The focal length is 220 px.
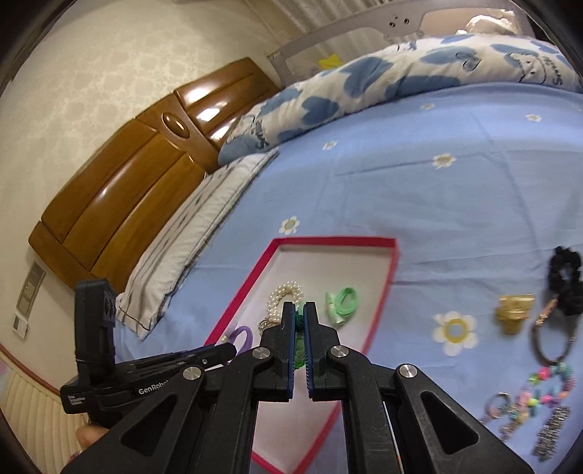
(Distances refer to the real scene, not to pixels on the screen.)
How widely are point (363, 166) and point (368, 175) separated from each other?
0.043 metres

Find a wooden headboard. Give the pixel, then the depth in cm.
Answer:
[127,189], 73.2 cm

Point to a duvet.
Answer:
(401,69)

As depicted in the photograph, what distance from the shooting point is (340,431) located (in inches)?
6.11

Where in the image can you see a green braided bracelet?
[299,322]

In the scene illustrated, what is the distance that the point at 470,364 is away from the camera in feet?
0.445

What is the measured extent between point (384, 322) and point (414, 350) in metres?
0.048

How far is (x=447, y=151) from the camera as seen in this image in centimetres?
32.1

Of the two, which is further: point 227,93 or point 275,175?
point 227,93

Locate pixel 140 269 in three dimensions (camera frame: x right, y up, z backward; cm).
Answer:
(-52.7, -6.6, -62.3)

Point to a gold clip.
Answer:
[514,313]

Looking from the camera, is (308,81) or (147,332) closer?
(147,332)

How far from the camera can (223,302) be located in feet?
1.256

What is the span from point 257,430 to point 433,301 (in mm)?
238

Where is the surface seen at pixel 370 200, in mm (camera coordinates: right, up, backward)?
(123, 84, -357)

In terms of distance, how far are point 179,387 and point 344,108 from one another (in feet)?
2.815

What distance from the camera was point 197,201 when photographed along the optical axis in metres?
0.743

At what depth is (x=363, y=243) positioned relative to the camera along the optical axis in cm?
28.7

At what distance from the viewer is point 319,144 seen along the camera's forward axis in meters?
0.635

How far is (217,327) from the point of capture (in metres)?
0.302

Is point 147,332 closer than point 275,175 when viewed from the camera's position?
Yes

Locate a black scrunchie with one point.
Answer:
(565, 284)

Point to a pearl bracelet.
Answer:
[288,292]
